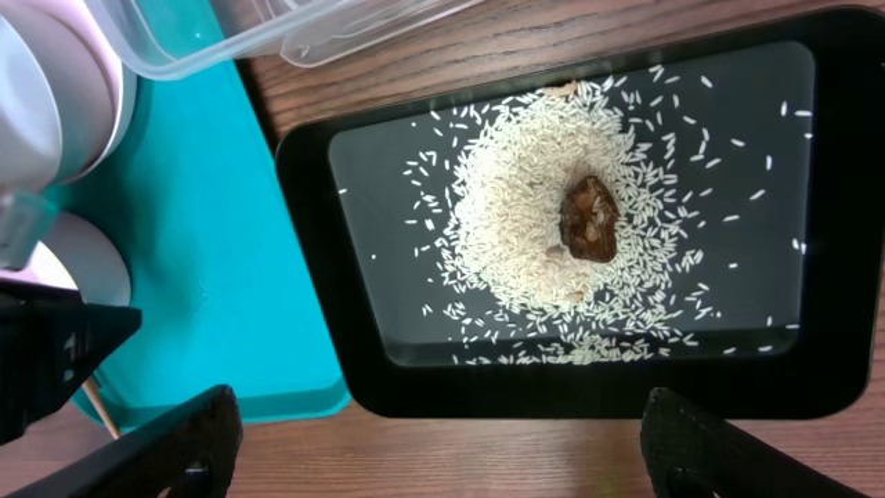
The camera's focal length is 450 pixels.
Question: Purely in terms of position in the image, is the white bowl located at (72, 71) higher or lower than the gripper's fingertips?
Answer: In the image, the white bowl located at (72, 71) appears higher than the gripper's fingertips.

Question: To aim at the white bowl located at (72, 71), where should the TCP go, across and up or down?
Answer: Pointing the fingers straight at the white bowl located at (72, 71) calls for a shift of 21.1 centimeters to the left and 5.7 centimeters up.

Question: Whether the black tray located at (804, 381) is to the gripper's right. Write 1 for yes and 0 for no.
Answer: 1

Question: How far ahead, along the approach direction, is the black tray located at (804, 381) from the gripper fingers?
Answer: Depth-wise, along the approach, the black tray located at (804, 381) lies in front of the fingers by 11.5 centimeters.

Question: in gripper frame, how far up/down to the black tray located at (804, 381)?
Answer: The TCP, moving up or down in gripper coordinates to center on the black tray located at (804, 381), needs to go 9.1 centimeters down.

